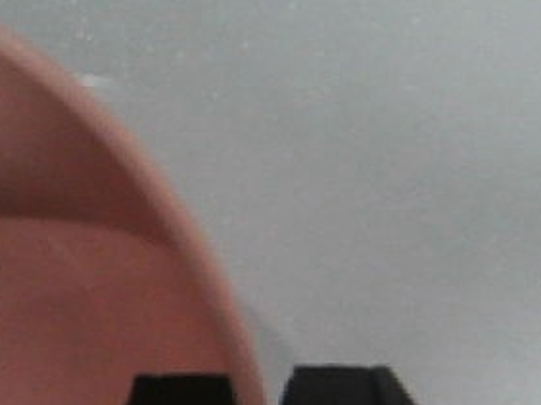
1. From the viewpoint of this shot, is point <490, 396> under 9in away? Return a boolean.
True
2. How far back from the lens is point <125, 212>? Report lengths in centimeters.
About 17.4cm from the camera.
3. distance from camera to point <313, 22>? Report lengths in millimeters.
Around 180mm.
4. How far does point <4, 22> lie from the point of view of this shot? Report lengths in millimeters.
About 180mm from the camera.
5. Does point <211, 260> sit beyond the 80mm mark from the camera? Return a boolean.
True
